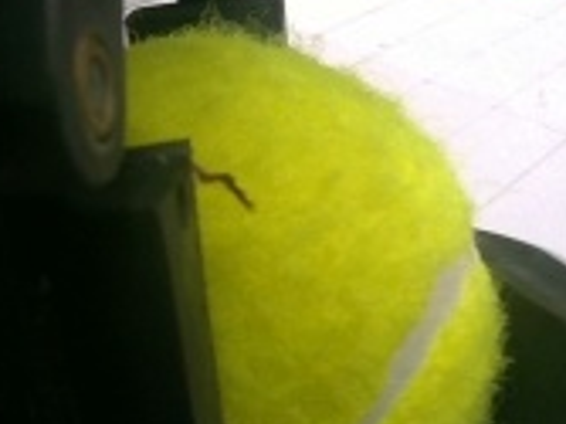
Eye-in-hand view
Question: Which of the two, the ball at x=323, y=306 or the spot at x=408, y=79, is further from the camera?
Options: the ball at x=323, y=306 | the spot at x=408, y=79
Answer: the spot at x=408, y=79

